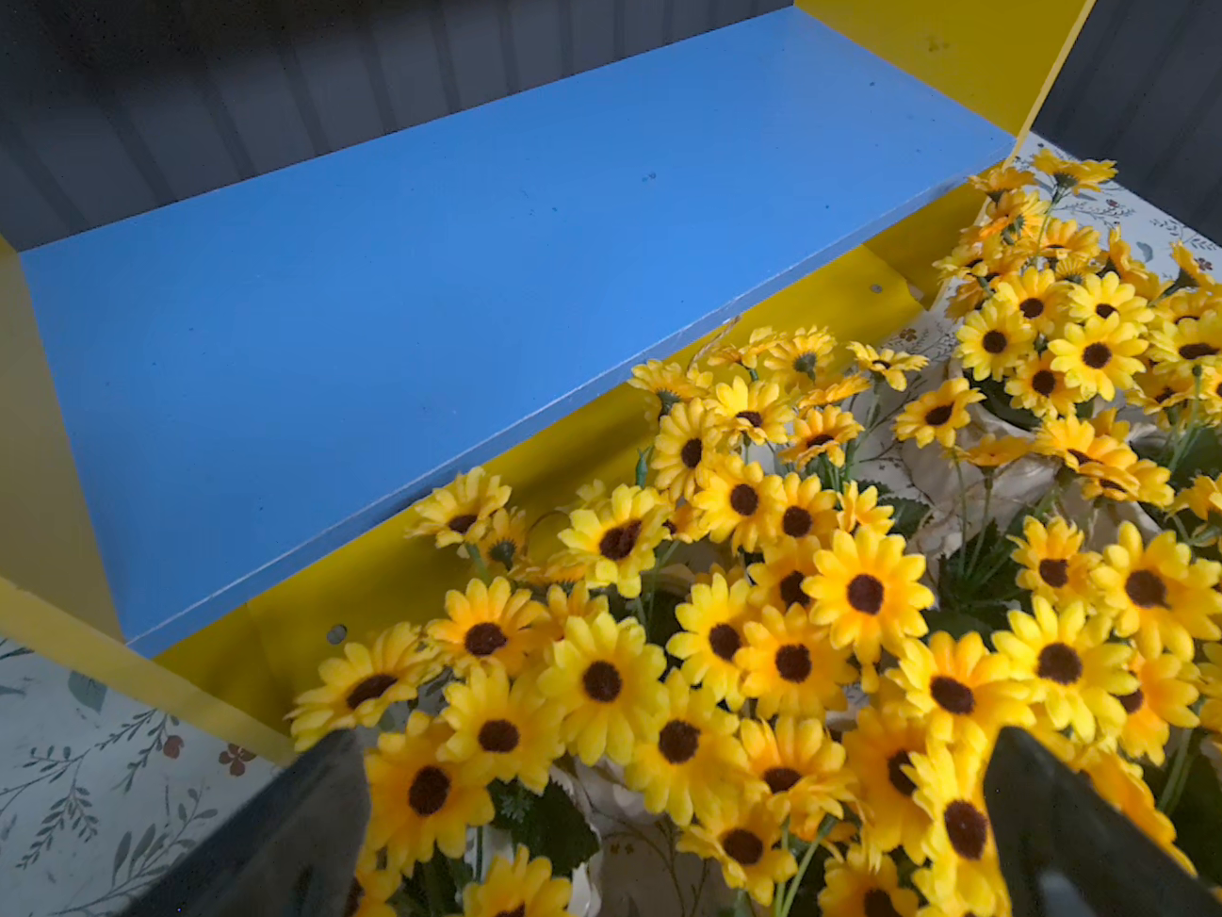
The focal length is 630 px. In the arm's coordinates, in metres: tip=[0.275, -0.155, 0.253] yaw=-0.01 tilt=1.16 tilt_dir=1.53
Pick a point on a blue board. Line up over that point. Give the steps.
Blue board: at (273, 326)
Spot straight below the gripper: (639, 892)
Gap right in the picture ≈ -0.163 m
Gap up in the picture ≈ 0.169 m
Picture right, in the arm's axes = (cos(yaw), sin(yaw)) = (cos(-0.01), sin(-0.01)) = (1.000, -0.010)
Picture up, in the arm's axes = (-sin(yaw), cos(yaw)) = (0.010, 1.000)
Move = gap right × picture right + gap up × picture up = -0.163 × (1.000, -0.010) + 0.169 × (0.010, 1.000) = (-0.161, 0.171) m
Goal = tip + move = (0.275, -0.155) + (-0.161, 0.171) = (0.114, 0.016) m
Distance to move = √((-0.161)² + 0.171²) = 0.235 m
Lined up before the move (within 0.02 m)? 0.235 ≥ 0.02, so no
